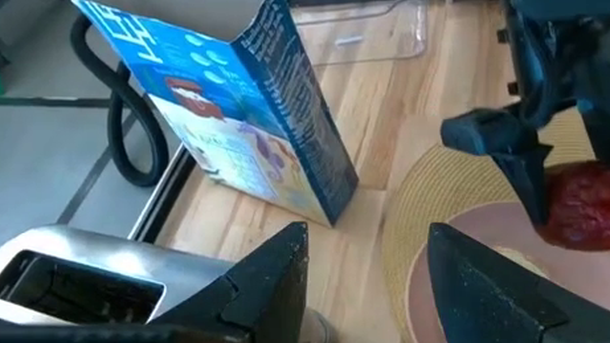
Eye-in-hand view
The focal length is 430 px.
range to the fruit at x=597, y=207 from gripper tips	27.6cm
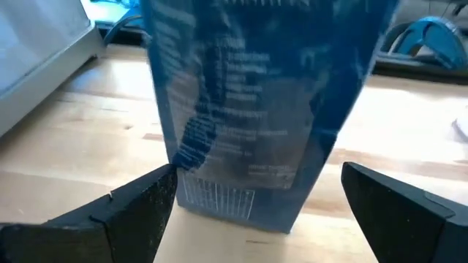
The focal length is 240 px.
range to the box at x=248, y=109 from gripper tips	4.2cm
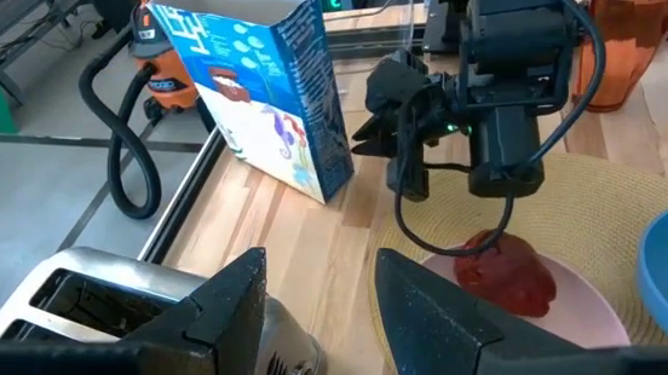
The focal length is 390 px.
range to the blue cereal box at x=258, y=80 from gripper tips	37.3cm
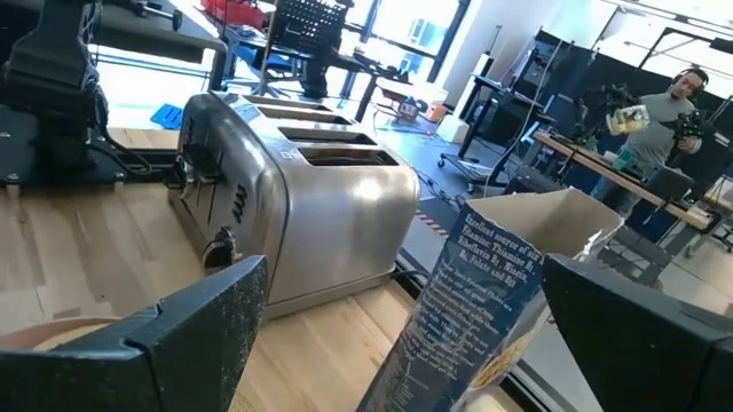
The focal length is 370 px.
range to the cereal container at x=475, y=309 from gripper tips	15.2cm
